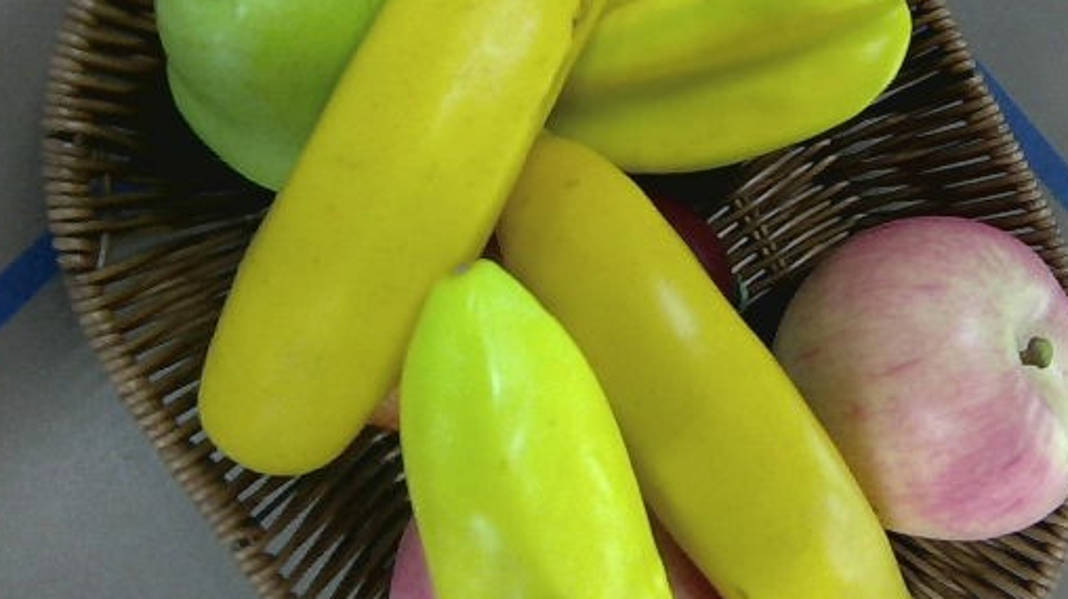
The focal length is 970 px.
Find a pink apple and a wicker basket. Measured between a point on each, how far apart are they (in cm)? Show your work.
Pink apple: pixel (938, 381), depth ≈ 22.1 cm
Wicker basket: pixel (118, 234), depth ≈ 23.5 cm
Gap in the image plane ≈ 19.8 cm
Depth gap = 23.5 - 22.1 = 1.4 cm
Straight-line distance = sqrt(gap in the image plane^2 + depth gap^2) = sqrt(19.8^2 + 1.4^2) = 19.8 cm
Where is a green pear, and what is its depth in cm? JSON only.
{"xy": [265, 3], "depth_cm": 18.1}
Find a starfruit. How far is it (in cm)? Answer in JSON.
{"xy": [749, 24], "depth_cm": 21.6}
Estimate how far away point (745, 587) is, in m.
0.202
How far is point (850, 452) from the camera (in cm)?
23.1
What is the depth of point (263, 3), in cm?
18.1
